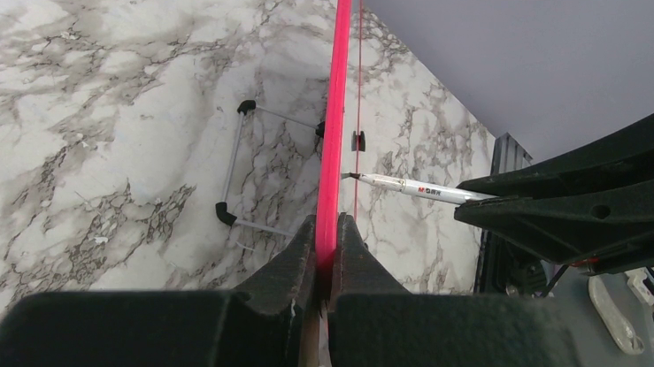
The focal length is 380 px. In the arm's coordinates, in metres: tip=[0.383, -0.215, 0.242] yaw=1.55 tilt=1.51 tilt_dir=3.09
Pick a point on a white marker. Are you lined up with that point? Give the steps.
White marker: pixel (416, 188)
Going straight down, the gripper lands at: (180, 338)
Offset right in the picture ≈ 0.081 m
Offset up in the picture ≈ 0.064 m
Picture right, in the arm's axes = (cos(yaw), sin(yaw)) = (cos(1.55), sin(1.55)) = (0.021, 1.000)
Picture up, in the arm's axes = (-sin(yaw), cos(yaw)) = (-1.000, 0.021)
Move = offset right × picture right + offset up × picture up = 0.081 × (0.021, 1.000) + 0.064 × (-1.000, 0.021) = (-0.062, 0.082) m
Target = tip + move = (0.383, -0.215) + (-0.062, 0.082) = (0.321, -0.133) m
Length of the move = √((-0.062)² + 0.082²) = 0.103 m
Lined up (within 0.02 m)? 0.103 ≥ 0.02, so no
